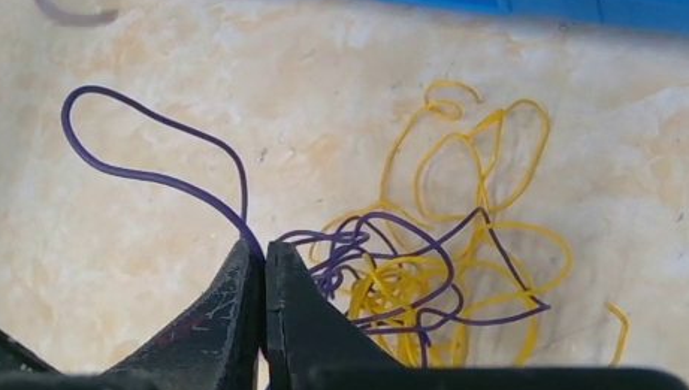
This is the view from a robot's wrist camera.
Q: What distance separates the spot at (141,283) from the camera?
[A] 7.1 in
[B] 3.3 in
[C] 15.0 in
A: C
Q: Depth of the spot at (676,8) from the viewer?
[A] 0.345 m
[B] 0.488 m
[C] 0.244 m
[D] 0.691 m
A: C
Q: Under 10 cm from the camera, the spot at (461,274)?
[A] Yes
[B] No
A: B
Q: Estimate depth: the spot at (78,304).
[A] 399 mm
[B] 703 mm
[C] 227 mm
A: A
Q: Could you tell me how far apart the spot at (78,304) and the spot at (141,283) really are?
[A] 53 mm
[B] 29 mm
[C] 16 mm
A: A
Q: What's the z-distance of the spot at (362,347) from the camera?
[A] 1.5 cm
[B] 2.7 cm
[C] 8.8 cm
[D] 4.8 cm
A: C
